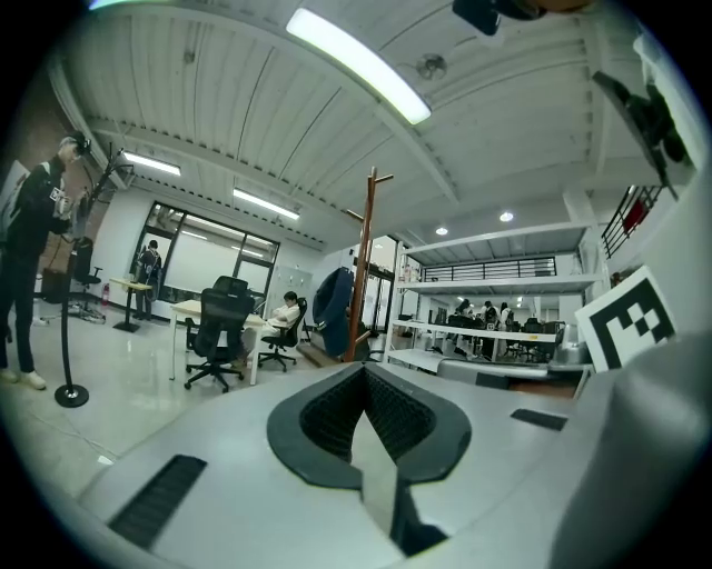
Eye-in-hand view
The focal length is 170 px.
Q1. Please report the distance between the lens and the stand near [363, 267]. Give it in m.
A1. 0.62

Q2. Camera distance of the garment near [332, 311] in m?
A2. 0.50

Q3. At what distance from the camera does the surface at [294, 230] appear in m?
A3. 4.24

